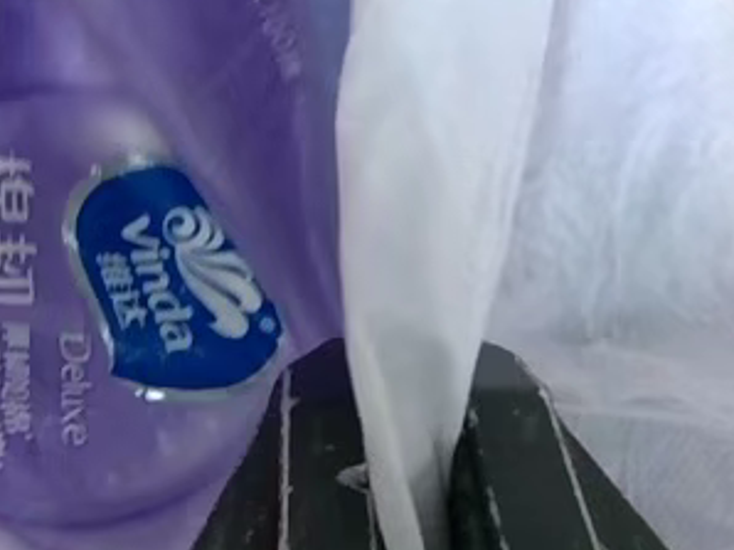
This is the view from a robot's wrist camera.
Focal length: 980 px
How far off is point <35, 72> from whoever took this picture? Somewhere near 4.9 inches.
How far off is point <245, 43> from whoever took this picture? Somewhere near 4.6 inches.
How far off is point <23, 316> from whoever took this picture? Somewhere near 4.7 inches.
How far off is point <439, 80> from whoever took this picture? Somewhere near 3.1 inches.
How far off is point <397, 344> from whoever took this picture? Somewhere near 2.8 inches.
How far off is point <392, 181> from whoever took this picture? Somewhere near 2.9 inches.
